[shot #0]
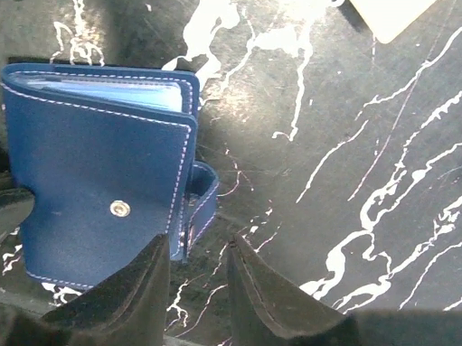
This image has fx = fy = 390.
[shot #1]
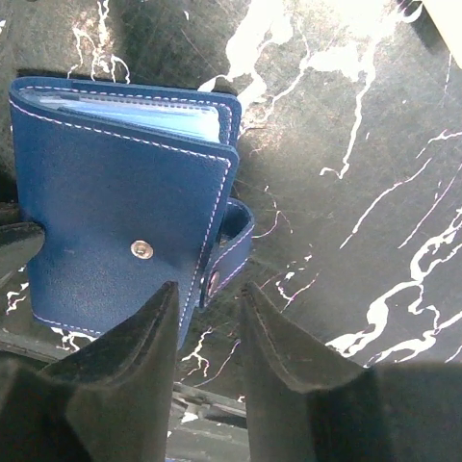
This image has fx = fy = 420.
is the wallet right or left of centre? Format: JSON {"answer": "left"}
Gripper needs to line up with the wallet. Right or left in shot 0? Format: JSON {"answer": "left"}
